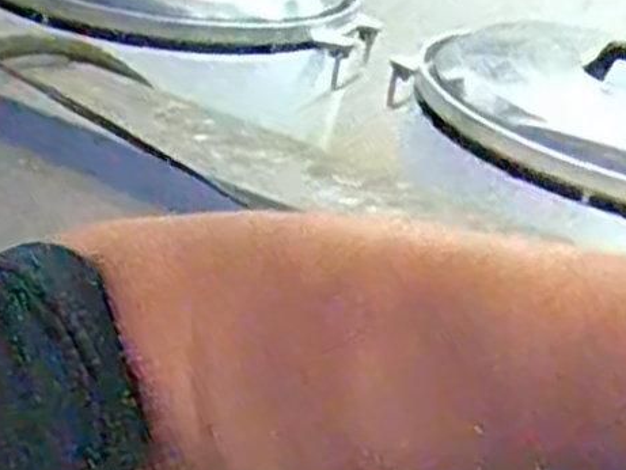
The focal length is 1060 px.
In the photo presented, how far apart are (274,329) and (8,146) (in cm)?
60.5

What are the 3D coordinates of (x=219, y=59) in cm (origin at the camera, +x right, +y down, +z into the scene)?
(-9.7, -18.3, 111.5)

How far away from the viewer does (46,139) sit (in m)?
0.823

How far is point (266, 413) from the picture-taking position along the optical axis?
29.7 centimetres

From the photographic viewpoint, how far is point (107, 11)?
3.537 ft

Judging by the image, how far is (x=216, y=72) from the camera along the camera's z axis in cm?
113.5

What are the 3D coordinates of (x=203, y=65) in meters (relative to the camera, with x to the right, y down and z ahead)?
(-0.116, -0.178, 1.129)

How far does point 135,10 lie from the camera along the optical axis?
3.618 ft

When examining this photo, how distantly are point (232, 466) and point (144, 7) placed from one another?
0.868 metres

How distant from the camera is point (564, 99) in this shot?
1.091 meters

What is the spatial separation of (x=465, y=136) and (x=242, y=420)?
737mm

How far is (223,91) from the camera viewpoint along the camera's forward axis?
3.848 feet

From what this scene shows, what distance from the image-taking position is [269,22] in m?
1.155

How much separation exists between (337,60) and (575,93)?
0.269 meters

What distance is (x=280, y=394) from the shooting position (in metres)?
0.293

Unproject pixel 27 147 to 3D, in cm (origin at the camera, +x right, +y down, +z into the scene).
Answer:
(-22.3, -6.8, 84.2)

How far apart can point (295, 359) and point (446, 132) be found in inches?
30.34

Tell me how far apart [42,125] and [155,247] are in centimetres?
52.7
